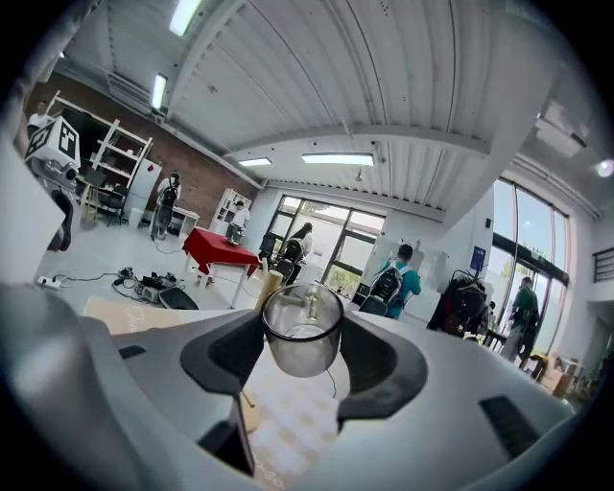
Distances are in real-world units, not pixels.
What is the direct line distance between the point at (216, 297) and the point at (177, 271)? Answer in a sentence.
It comes to 2.5 ft.

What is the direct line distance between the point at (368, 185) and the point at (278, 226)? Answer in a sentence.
It comes to 9.9 ft.

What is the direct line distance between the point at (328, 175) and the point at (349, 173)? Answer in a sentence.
It comes to 1.9 ft.

